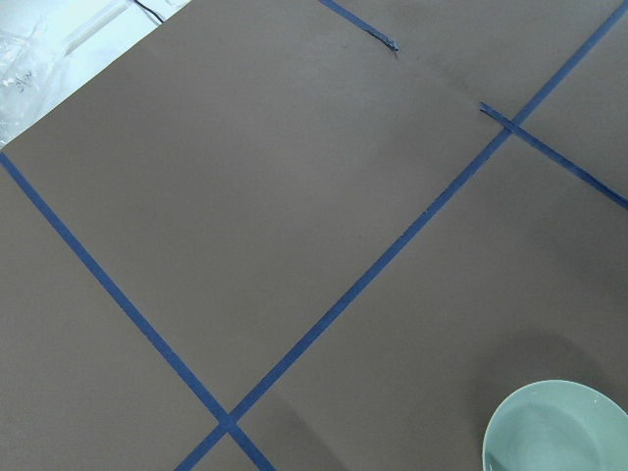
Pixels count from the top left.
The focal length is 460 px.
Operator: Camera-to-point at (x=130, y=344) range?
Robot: About 42.6 cm.
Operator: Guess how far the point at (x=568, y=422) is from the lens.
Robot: About 37.4 cm.
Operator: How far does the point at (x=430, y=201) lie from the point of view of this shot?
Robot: About 45.3 cm.
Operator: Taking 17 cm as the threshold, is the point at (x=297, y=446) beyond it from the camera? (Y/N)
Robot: Y.
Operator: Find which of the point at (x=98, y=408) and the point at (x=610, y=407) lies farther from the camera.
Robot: The point at (x=98, y=408).
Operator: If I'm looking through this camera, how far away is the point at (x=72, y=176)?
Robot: About 49.5 cm.
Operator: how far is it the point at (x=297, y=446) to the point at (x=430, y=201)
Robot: About 25.8 cm.
